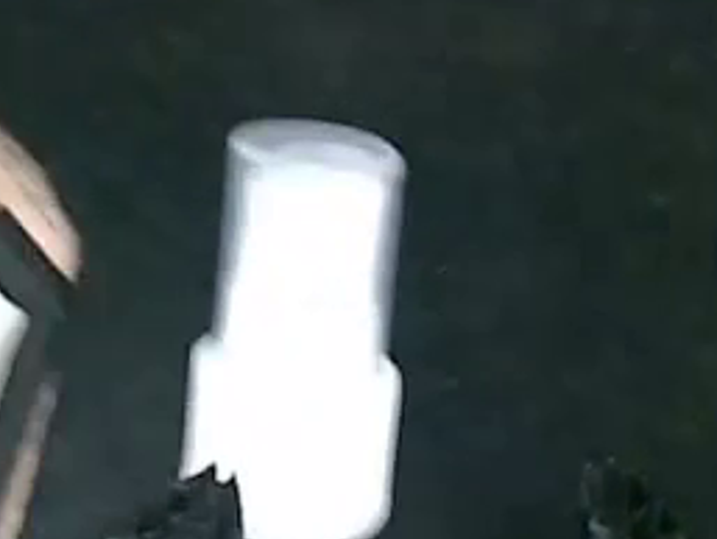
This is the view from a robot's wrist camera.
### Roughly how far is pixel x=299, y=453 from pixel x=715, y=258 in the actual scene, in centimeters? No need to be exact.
Around 5 cm, point to point.

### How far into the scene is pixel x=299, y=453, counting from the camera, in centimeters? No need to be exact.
That's 14 cm.

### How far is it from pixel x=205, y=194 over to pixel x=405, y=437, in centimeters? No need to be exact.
Around 4 cm.

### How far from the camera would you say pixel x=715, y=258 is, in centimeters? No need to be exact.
Somewhere near 14 cm.

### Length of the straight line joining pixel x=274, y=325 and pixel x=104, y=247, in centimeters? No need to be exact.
Roughly 2 cm in a straight line.

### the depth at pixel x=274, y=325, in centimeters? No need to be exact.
The depth is 14 cm.

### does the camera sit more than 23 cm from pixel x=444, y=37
No.

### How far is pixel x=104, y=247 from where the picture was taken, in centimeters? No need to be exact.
It's roughly 14 cm from the lens.

